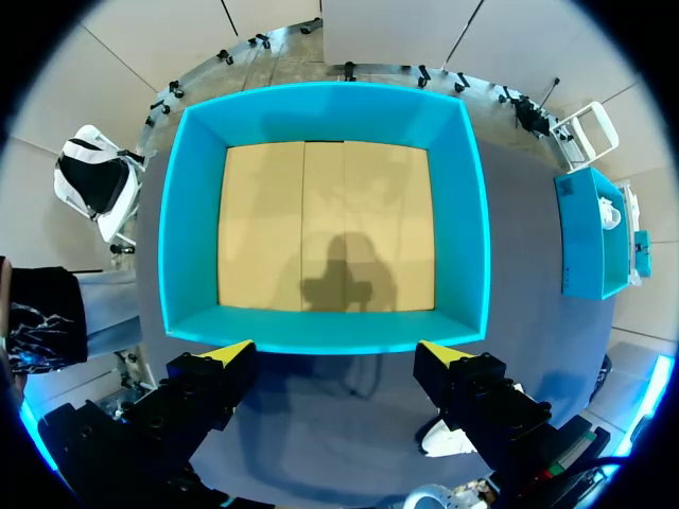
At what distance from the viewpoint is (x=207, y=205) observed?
0.978 ft

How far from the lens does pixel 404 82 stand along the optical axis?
1118mm

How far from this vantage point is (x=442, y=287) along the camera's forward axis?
31.4cm

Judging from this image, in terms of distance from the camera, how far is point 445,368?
0.072m

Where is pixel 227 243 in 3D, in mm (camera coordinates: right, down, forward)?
(-180, -27, 336)

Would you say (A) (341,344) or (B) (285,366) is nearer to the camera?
(A) (341,344)

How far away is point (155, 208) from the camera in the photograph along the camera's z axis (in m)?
0.337

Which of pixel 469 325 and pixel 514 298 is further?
pixel 514 298

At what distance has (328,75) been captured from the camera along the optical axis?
1.100 m

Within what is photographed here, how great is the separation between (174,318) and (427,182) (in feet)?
1.381

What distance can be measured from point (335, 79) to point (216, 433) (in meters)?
1.750

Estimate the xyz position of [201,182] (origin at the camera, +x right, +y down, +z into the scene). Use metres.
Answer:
(-0.202, -0.114, 0.274)

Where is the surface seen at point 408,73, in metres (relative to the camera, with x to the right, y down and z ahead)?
(0.504, -1.315, 1.118)

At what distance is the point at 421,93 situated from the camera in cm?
20.3

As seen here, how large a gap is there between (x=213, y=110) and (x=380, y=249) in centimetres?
32.1

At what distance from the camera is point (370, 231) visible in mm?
339

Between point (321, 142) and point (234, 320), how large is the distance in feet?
0.997

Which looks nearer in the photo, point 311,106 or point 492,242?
point 311,106

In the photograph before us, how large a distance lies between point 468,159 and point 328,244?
0.757 feet

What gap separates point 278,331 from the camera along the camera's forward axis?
243mm

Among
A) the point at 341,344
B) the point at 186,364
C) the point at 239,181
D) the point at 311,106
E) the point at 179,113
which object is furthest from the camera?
the point at 179,113

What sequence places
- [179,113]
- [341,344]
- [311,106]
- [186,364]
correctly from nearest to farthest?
[186,364] → [341,344] → [311,106] → [179,113]

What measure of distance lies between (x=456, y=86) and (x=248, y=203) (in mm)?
1733
